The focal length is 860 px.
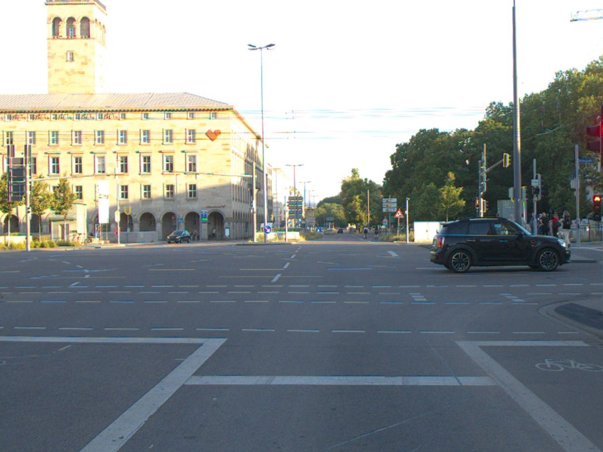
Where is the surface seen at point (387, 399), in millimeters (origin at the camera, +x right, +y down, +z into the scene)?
(794, 1527, 7871)

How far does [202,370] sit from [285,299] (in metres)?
8.34

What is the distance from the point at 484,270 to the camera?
26.0m

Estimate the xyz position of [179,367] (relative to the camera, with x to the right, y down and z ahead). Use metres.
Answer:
(-1.37, 1.52, 9.74)

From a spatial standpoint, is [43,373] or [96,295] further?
[96,295]

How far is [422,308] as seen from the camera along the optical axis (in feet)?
54.1

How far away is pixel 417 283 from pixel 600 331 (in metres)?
9.70

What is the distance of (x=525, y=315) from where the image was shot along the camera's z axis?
1536 centimetres

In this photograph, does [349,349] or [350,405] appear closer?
[350,405]

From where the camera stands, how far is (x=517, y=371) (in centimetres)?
938

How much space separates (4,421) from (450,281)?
16.9m

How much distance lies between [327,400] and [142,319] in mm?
7398

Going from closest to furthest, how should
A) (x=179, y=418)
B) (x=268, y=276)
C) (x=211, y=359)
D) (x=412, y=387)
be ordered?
1. (x=179, y=418)
2. (x=412, y=387)
3. (x=211, y=359)
4. (x=268, y=276)

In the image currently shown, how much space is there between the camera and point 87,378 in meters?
9.08

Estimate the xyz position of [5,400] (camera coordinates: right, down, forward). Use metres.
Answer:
(-2.67, 1.50, 7.89)

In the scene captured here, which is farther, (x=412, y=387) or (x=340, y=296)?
(x=340, y=296)

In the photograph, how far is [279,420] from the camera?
23.5 feet

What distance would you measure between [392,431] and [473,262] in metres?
19.6

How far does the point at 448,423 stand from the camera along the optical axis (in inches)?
272

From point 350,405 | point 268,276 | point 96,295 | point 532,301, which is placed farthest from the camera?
point 268,276

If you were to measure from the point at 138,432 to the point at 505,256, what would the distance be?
20.2m

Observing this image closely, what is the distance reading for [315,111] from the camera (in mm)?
41357

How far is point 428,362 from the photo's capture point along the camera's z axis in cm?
1003
